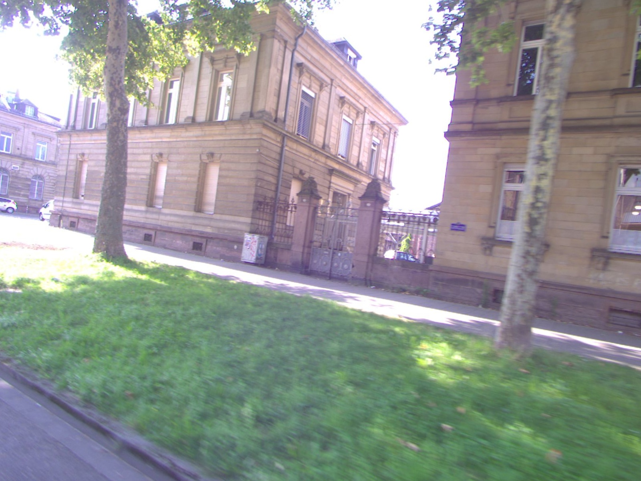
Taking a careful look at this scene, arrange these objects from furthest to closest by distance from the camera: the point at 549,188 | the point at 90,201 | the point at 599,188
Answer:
the point at 90,201 > the point at 599,188 > the point at 549,188

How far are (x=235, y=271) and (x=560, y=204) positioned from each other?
922 centimetres

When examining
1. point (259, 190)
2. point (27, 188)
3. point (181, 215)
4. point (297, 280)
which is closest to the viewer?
point (297, 280)

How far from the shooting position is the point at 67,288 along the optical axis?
22.3ft

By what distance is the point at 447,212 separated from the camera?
1142cm

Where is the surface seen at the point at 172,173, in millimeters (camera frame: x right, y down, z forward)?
(-6771, -2941, 18420)

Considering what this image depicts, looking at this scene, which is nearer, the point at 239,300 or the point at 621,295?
the point at 239,300

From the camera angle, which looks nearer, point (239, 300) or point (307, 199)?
point (239, 300)

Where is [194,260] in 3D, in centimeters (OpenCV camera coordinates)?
(-432, 68, 1376)

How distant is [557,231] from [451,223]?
2.68m

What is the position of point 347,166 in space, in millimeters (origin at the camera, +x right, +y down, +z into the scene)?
(1423, -3751, 20957)

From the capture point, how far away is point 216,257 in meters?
16.3

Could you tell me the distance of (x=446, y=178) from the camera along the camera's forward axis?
1151 centimetres

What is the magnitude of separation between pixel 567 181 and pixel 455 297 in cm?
404

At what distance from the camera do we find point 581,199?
964 cm

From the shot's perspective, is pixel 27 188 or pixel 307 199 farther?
pixel 27 188

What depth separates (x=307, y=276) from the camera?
1335 cm

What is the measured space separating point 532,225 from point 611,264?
18.6 ft

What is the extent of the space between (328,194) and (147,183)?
8725mm

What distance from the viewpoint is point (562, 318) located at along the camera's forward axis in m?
9.61

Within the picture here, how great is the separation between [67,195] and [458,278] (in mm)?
22397

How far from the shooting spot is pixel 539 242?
210 inches

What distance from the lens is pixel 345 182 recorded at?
21.0 metres
